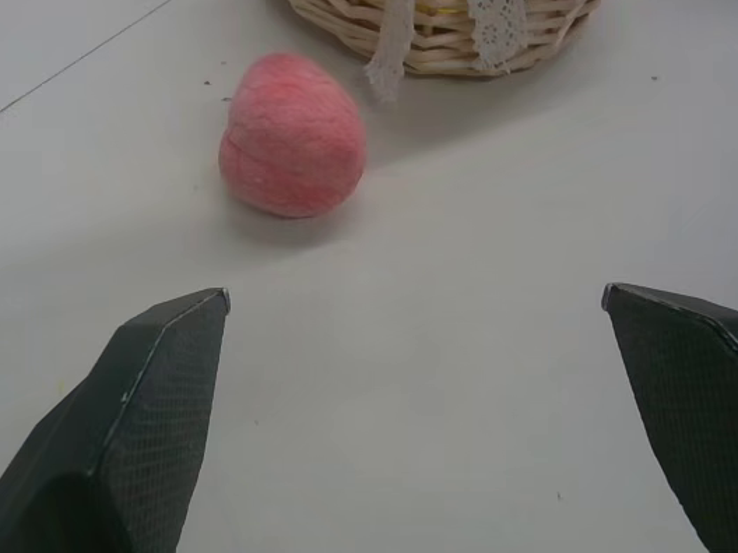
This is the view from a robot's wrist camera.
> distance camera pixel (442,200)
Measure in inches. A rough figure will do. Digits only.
9
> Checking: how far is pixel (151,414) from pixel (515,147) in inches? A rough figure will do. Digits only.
9
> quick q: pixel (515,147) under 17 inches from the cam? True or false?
true
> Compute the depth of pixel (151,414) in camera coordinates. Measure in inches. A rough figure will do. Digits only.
3
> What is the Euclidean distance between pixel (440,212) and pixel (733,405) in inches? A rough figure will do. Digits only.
6
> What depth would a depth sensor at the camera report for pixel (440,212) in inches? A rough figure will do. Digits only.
9
